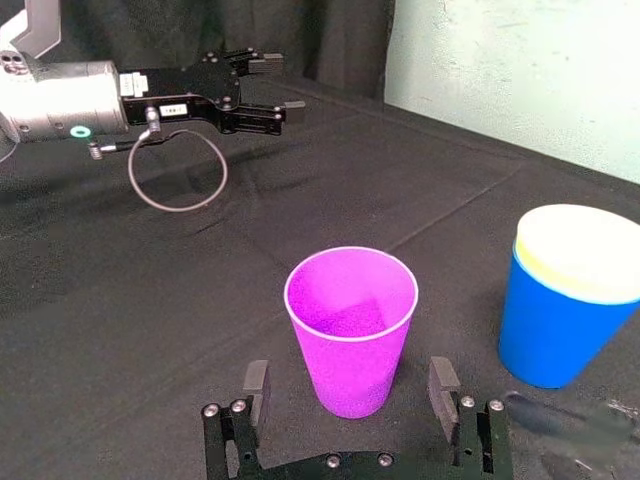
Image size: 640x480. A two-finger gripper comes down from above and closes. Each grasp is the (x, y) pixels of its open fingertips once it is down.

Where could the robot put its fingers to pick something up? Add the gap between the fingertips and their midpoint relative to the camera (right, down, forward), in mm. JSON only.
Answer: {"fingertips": [[270, 328], [433, 328]], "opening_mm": 85, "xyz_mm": [14, 43, 206]}

